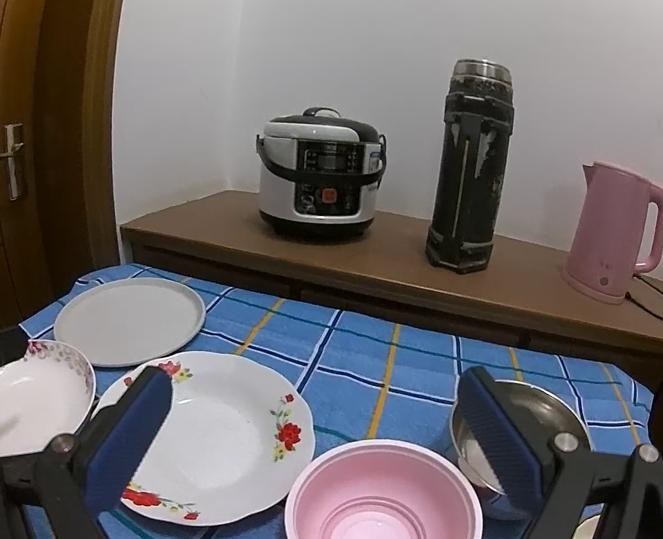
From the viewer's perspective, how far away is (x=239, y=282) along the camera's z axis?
514 millimetres

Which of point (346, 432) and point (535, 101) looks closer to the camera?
point (346, 432)

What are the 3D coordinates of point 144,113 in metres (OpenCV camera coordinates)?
(-0.357, -0.303, 0.540)

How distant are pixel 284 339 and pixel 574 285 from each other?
498 millimetres

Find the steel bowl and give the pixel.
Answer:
(538, 410)

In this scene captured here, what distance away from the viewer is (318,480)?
0.17 meters

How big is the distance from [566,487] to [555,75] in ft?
2.87

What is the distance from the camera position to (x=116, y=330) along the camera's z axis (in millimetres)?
332

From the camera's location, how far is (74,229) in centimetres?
48.9

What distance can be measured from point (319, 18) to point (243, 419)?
0.86 m

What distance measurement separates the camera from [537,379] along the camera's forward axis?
1.075 ft

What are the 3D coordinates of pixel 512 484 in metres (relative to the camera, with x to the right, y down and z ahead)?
(0.045, 0.052, 0.063)

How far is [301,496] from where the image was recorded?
0.507 feet

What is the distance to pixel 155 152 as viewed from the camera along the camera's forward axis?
0.60 meters

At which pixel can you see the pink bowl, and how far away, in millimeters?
(382, 522), 174 millimeters

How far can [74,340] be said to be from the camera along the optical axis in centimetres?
29.1

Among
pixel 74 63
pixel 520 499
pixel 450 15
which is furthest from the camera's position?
pixel 450 15

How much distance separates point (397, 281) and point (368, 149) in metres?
0.22

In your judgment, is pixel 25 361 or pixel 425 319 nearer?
pixel 25 361
